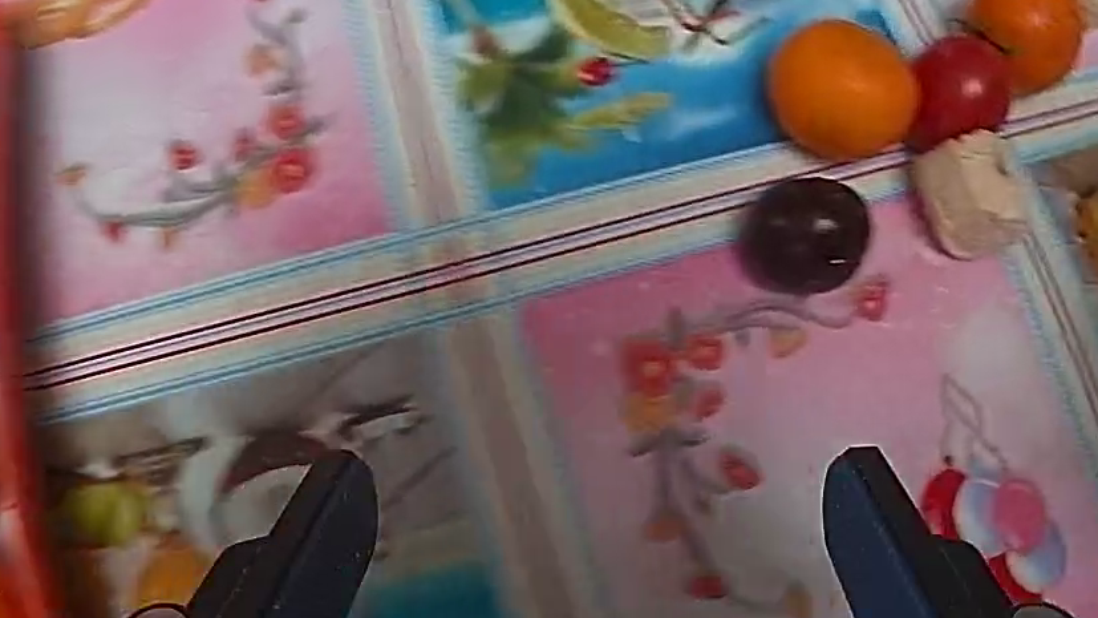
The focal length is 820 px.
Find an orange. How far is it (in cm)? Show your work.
Pixel: (841, 85)
Edge pixels: (821, 20), (862, 156)
Size in pixels = √((862 - 821)² + (156 - 20)²) = 142 px
Actual size ≈ 3.3 cm
Depth = focal length × actual size / size in pixels = 820 × 3.3 / 142 = 19.1 cm
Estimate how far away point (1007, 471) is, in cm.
17.3
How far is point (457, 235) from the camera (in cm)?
18.1
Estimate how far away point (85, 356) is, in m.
0.160
